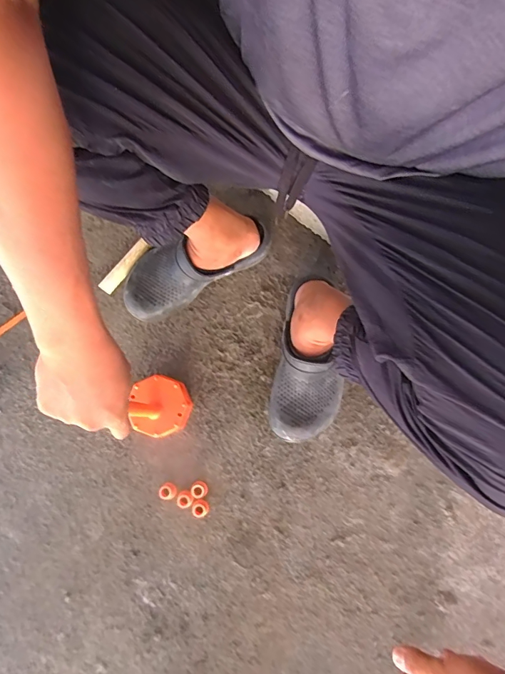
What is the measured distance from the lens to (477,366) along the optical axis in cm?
28.5

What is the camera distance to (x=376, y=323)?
37.8cm

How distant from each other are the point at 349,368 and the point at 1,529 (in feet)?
2.092

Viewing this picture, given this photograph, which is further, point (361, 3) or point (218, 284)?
point (218, 284)

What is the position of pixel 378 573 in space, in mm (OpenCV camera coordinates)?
(210, 394, 678)

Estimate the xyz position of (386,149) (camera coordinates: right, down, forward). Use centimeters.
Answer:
(11.2, -15.7, 34.1)

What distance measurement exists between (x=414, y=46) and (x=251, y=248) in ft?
1.621

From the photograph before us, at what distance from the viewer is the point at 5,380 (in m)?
0.718

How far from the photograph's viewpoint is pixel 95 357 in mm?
367

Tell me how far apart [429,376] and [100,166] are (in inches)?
14.60

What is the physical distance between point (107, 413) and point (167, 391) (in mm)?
299

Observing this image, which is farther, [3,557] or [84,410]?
[3,557]

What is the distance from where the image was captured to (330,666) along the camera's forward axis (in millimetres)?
653

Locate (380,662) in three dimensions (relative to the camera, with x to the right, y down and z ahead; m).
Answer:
(0.203, 0.515, 0.646)

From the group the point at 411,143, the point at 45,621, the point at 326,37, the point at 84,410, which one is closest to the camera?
the point at 326,37

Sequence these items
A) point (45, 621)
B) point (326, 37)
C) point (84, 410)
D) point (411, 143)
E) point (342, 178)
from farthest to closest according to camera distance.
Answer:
1. point (45, 621)
2. point (342, 178)
3. point (84, 410)
4. point (411, 143)
5. point (326, 37)

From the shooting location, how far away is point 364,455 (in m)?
0.714

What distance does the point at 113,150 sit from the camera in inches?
15.89

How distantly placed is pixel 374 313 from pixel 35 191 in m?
0.293

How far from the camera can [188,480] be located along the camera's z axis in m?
0.707

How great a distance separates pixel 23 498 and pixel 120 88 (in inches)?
25.61

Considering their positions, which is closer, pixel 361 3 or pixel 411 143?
pixel 361 3

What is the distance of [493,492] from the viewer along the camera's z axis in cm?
28.1
